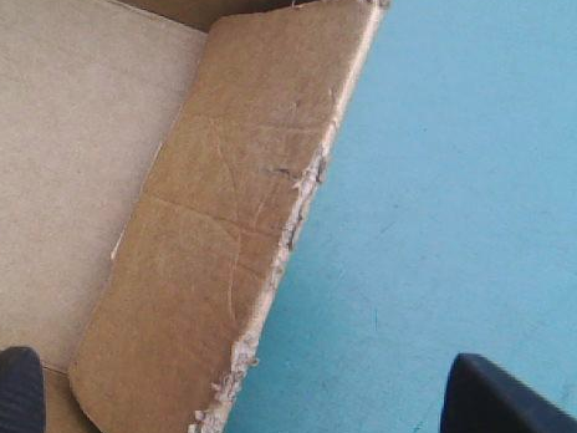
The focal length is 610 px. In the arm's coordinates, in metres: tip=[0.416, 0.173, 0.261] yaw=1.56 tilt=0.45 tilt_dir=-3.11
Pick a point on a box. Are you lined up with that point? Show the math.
Box: pixel (82, 174)
Where the gripper would land: (244, 364)
Gap right in the image ≈ -0.080 m
Gap up in the image ≈ 0.073 m
Image right, in the arm's axes = (cos(yaw), sin(yaw)) = (cos(1.56), sin(1.56)) = (0.011, 1.000)
Image up, in the arm's axes = (-sin(yaw), cos(yaw)) = (-1.000, 0.011)
Move = gap right × image right + gap up × image up = -0.080 × (0.011, 1.000) + 0.073 × (-1.000, 0.011) = (-0.074, -0.079) m
Goal = tip + move = (0.416, 0.173) + (-0.074, -0.079) = (0.342, 0.094) m
Length of the move = √((-0.074)² + (-0.079)²) = 0.108 m
Lined up (within 0.02 m)? 0.108 ≥ 0.02, so no
